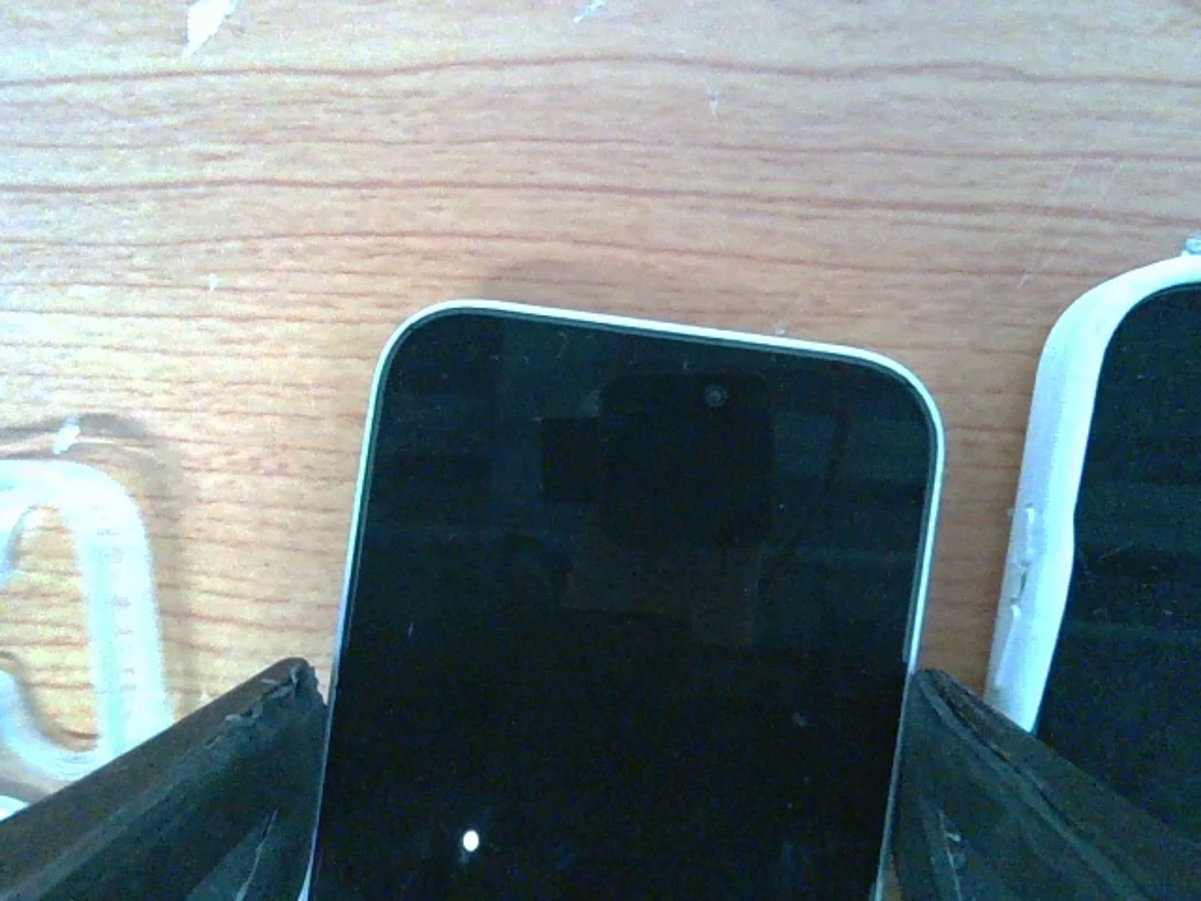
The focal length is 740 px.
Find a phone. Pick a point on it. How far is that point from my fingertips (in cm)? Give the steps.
Where the fingertips would meet: at (611, 697), depth: about 9.6 cm
Phone: at (640, 562), depth: about 9.2 cm
Ahead = object depth - fingertip depth = 9.2 - 9.6 = -0.4 cm
Right of the fingertips: about 0.4 cm
Down from the fingertips: about -1.8 cm
Total distance = sqrt(ahead^2 + right^2 + down^2) = sqrt((-0.4)^2 + 0.4^2 + (-1.8)^2) = 1.9 cm
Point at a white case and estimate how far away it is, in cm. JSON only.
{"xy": [1040, 554], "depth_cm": 8.5}
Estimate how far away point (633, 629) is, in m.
0.09
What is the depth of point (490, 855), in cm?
9.3
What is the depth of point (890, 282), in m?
0.10
